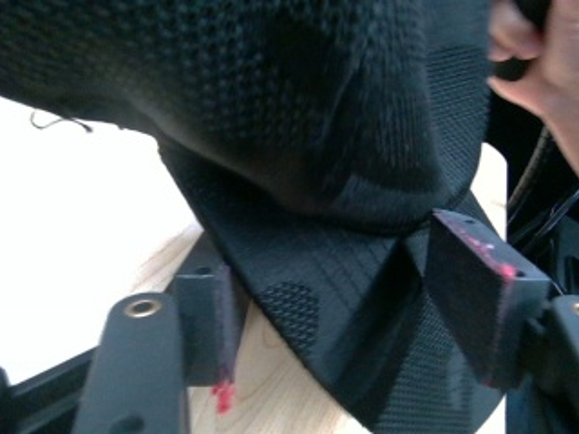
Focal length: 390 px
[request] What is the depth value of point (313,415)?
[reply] 0.183m.
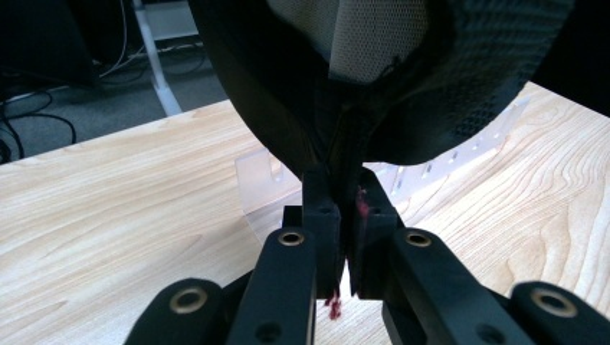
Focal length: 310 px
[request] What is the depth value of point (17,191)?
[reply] 0.277m.
